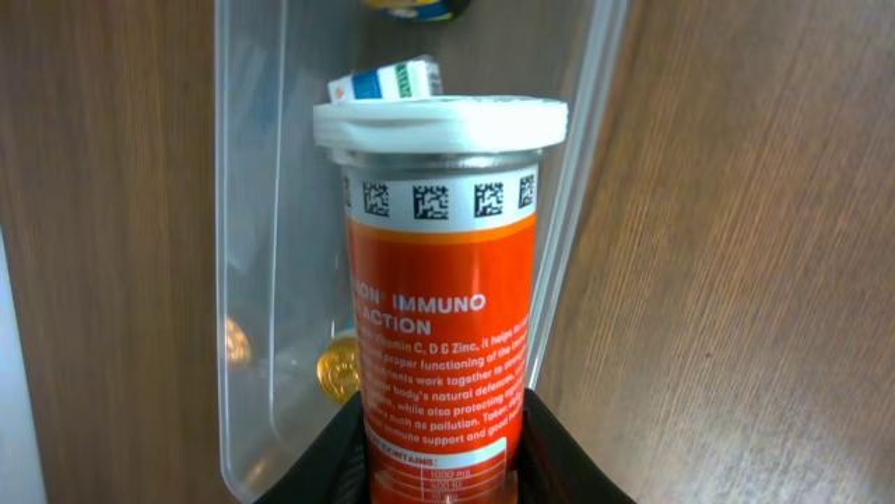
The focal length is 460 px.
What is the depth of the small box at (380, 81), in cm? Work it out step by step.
True size ≈ 5.5 cm
Opposite edges: (329, 88), (439, 75)
Apparent size = √((439 - 329)² + (88 - 75)²) = 111 px
Depth = focal length × true size / apparent size = 460 × 5.5 / 111 = 22.8 cm
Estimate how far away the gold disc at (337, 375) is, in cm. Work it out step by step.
True size ≈ 3.7 cm
Opposite edges: (335, 334), (339, 401)
Apparent size = √((339 - 335)² + (401 - 334)²) = 67 px
Depth = focal length × true size / apparent size = 460 × 3.7 / 67 = 25.4 cm
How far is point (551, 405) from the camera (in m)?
0.284
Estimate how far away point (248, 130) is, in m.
0.182
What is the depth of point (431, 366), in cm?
6.5
